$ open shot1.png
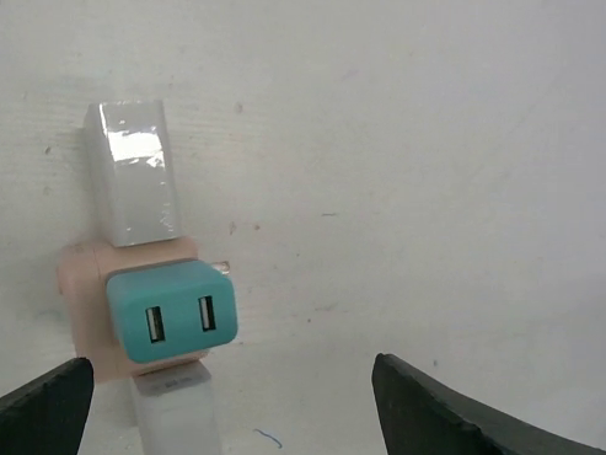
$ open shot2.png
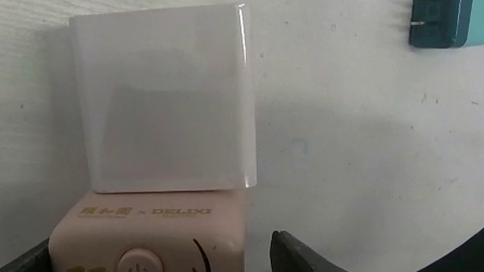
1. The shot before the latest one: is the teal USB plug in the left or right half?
Left
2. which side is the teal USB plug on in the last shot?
Right
